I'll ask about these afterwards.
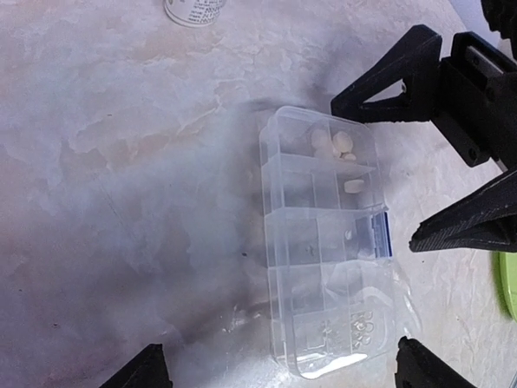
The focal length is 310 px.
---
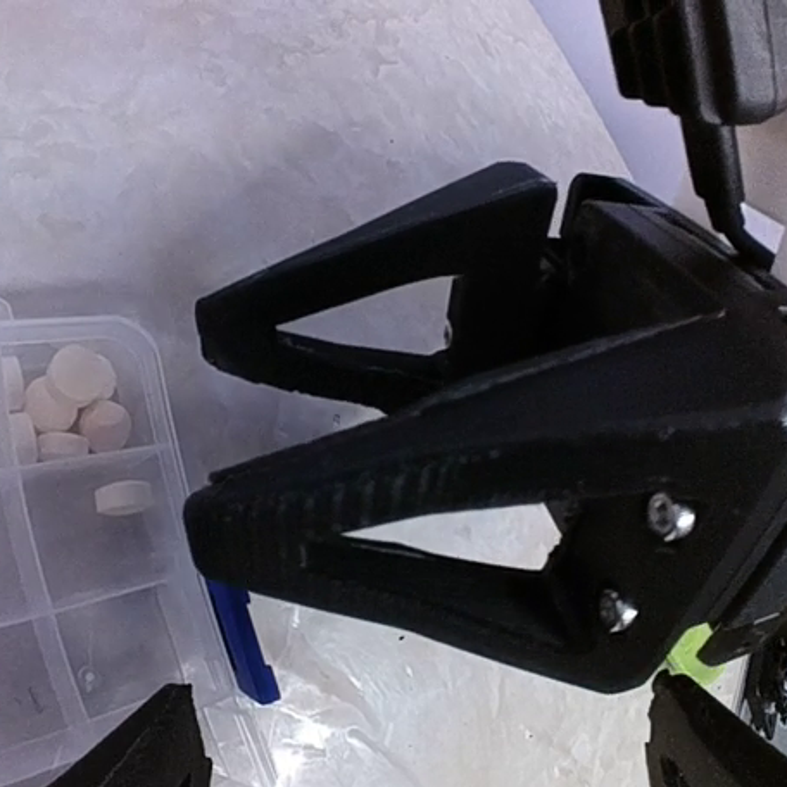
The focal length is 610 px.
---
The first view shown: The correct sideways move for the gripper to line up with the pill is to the right.
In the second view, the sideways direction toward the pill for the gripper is left.
